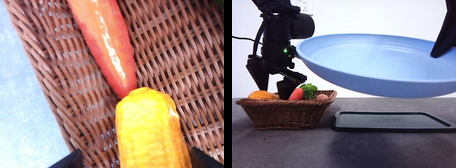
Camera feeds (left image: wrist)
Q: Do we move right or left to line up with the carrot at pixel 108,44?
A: Left.
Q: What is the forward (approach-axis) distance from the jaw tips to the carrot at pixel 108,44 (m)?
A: 0.036 m.
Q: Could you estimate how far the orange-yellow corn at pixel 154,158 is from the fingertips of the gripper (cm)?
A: 1.3 cm.
